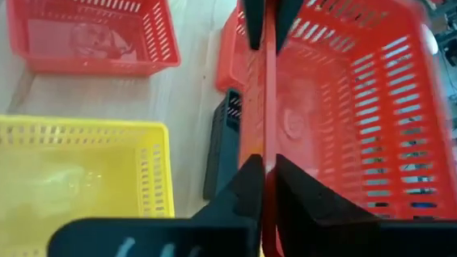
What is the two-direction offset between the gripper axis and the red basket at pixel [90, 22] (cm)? The gripper should go 18.4 cm left and 5.6 cm up.
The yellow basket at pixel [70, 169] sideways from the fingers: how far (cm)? Around 17.2 cm left.
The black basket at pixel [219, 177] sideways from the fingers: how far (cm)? Around 3.4 cm left.
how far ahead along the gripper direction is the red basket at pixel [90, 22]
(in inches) Around 9.0 in forward.
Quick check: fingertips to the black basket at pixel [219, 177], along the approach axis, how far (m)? It's 0.180 m.
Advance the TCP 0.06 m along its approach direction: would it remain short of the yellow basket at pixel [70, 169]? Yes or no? yes
